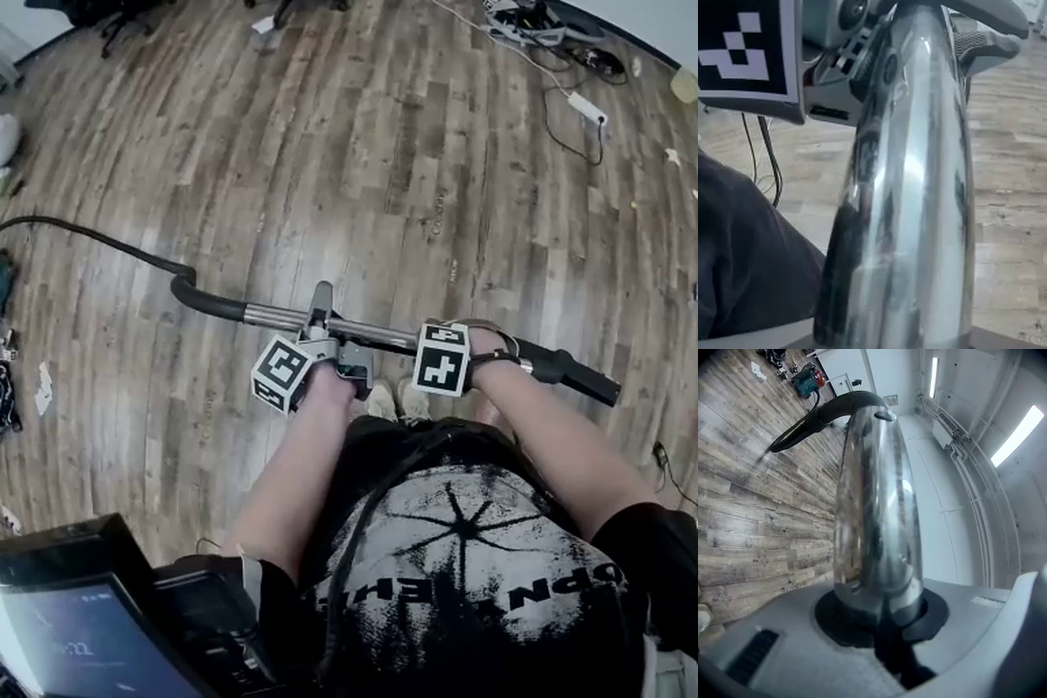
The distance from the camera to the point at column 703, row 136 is 93.2 in.
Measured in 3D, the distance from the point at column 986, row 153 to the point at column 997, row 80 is 41.9 in.
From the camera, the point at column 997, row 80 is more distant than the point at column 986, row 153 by 21.2 in.
